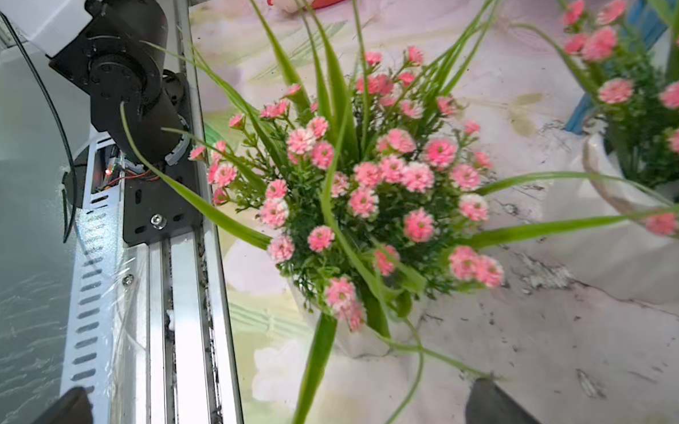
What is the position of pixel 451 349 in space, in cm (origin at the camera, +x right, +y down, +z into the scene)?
(6.7, 8.0, 26.4)

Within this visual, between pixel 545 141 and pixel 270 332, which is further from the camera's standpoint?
pixel 545 141

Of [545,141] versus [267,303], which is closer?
[267,303]

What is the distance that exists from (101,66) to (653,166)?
0.32m

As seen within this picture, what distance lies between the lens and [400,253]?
0.15 metres

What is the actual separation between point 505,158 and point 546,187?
0.03 metres

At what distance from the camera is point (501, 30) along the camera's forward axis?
0.41m

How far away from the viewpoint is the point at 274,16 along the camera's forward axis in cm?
45.8

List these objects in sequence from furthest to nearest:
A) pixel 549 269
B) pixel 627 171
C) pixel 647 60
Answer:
pixel 549 269 → pixel 627 171 → pixel 647 60

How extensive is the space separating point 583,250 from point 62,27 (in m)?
0.35

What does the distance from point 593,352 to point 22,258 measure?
0.44m

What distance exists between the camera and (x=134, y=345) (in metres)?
0.27

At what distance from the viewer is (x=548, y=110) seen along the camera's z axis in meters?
0.35

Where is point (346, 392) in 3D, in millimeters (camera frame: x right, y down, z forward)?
(2, 106, 254)

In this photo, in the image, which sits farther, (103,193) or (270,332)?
(103,193)

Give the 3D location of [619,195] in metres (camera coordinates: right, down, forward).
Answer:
(0.140, -0.009, 0.226)

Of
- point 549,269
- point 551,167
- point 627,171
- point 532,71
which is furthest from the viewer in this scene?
point 532,71

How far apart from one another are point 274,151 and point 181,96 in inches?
11.06

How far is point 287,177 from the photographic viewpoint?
16.3cm

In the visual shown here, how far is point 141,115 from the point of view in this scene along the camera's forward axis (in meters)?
0.28

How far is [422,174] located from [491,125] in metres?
0.24

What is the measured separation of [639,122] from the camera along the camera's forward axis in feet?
0.62

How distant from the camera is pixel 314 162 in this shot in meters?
0.15
